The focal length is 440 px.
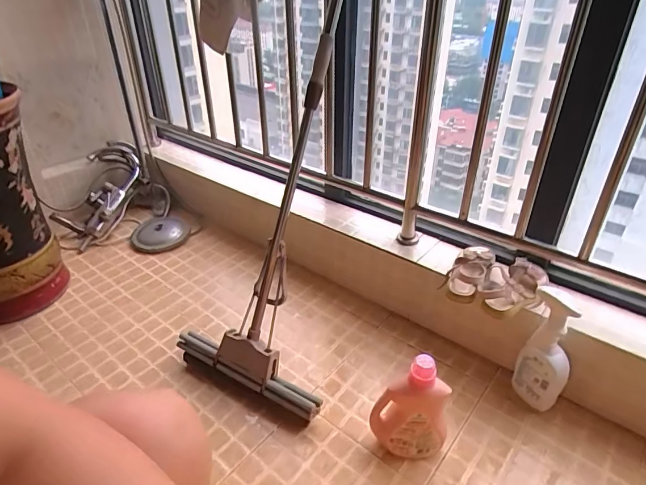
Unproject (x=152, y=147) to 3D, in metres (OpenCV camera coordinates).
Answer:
(-0.677, -0.376, 1.732)

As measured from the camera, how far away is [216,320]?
1257 mm

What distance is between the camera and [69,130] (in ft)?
5.17

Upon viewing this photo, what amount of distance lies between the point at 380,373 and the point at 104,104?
4.475 feet

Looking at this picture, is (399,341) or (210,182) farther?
(210,182)

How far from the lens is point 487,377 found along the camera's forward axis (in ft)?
3.54

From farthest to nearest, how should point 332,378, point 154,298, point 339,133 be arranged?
point 154,298
point 339,133
point 332,378

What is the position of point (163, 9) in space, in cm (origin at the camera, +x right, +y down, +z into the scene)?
(-51.9, -75.6, 141.5)

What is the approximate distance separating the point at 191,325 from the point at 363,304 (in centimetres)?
50.4

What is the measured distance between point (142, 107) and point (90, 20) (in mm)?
320

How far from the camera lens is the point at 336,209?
4.641 ft

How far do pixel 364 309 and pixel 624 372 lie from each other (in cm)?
64.1

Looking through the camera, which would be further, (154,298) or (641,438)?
(154,298)

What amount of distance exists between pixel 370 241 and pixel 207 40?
0.74m

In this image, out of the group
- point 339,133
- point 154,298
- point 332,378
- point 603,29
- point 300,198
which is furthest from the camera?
point 300,198

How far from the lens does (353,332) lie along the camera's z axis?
1.22m

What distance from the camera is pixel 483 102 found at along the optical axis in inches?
41.59

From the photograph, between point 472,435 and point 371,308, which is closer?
point 472,435

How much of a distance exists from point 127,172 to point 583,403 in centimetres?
162.5

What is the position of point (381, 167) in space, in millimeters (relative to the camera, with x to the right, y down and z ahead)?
(123, -157, 908)

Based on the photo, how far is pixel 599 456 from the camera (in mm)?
906

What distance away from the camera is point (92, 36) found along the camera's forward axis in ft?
4.81

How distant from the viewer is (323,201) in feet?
4.83
